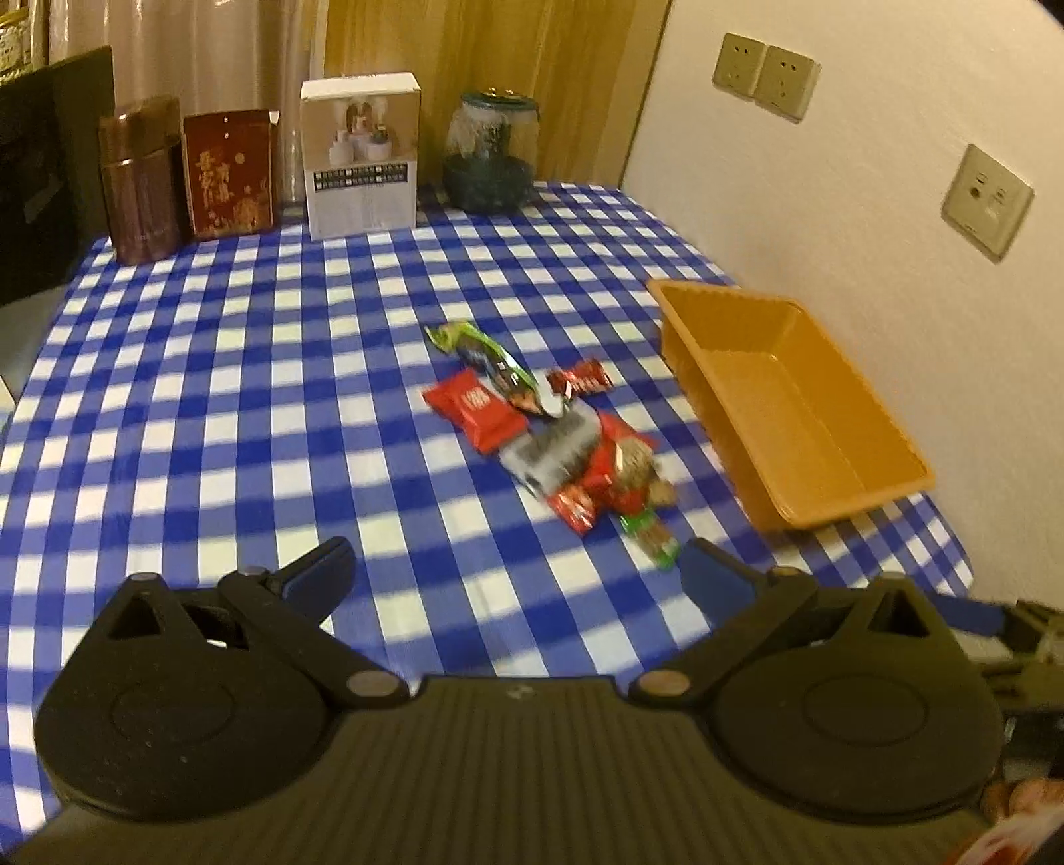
<question>To help a person at the camera spot the brown canister at (141,170), should I tell them it's left or right of the small red snack pack at (489,422)?
1) left 2) right</question>
<answer>1</answer>
<question>Suppose I flip the picture like a mirror. Where does the brown canister at (141,170) land relative to the small red snack pack at (489,422): right or left?
1) left 2) right</question>
<answer>2</answer>
<question>Which of the brown canister at (141,170) or the small red snack pack at (489,422) would a wiper moving upward from the image's bottom border reach sooner?
1) the brown canister 2) the small red snack pack</question>
<answer>2</answer>
